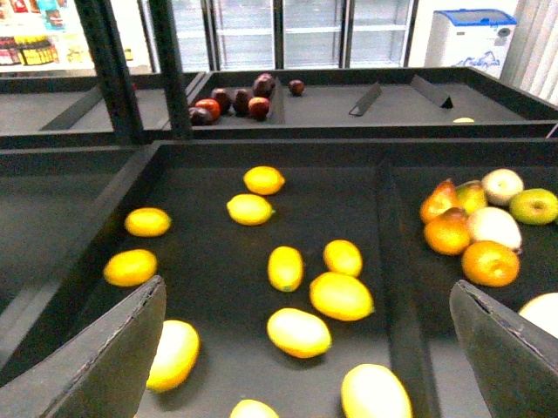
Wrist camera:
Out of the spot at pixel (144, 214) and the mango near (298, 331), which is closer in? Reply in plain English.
Checking the spot at pixel (144, 214) against the mango near (298, 331), the one with less depth is the mango near (298, 331).

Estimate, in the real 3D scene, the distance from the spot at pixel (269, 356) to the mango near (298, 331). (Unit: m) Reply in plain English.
The actual distance between the spot at pixel (269, 356) and the mango near (298, 331) is close to 0.062 metres.

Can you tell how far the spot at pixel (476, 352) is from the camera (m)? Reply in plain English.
The estimated depth of the spot at pixel (476, 352) from the camera is 0.088 metres.

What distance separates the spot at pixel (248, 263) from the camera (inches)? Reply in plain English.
Measured from the camera, the spot at pixel (248, 263) is 25.4 inches away.

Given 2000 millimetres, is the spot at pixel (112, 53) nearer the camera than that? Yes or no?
yes

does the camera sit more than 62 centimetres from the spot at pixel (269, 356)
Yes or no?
no

